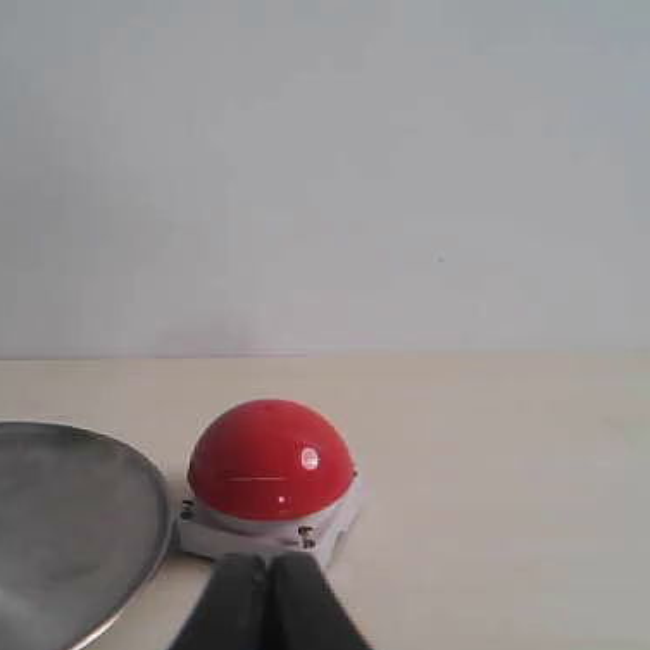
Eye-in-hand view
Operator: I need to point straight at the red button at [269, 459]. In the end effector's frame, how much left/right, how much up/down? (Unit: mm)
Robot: right 8 mm, down 124 mm
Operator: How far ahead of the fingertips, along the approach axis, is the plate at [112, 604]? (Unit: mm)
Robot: approx. 266 mm
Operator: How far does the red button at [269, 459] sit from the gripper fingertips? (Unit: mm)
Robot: approx. 331 mm
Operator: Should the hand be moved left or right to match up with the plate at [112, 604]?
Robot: left
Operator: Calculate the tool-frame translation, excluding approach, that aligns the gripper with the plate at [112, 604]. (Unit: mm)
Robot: left 73 mm, down 186 mm
